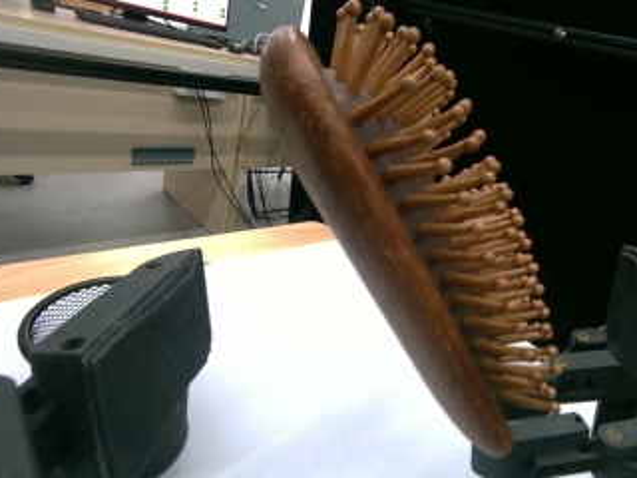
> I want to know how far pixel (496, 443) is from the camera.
I'd say 10.7 centimeters.
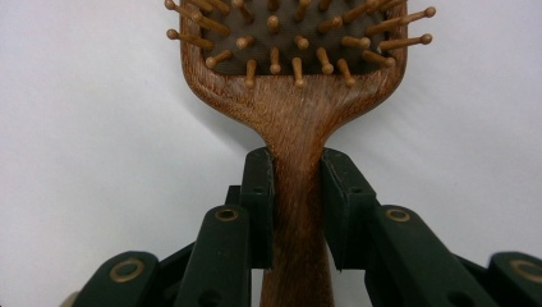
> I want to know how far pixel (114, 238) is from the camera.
I'd say 12.3 centimeters.
